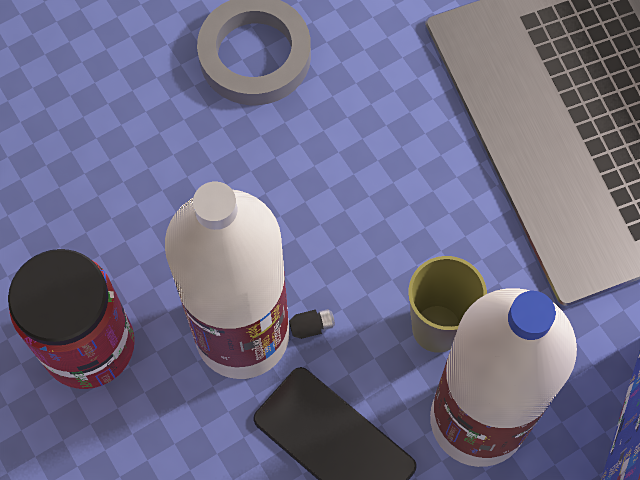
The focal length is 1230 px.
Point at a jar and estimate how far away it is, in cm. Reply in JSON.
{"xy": [71, 318], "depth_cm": 99.4}
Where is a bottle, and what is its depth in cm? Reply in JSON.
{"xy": [230, 279], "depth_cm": 89.8}
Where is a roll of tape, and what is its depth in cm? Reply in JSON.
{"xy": [260, 85], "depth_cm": 120.9}
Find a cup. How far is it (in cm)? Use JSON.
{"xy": [442, 300], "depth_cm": 113.4}
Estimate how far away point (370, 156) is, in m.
1.207
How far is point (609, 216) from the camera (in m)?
1.170
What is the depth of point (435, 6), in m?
1.269
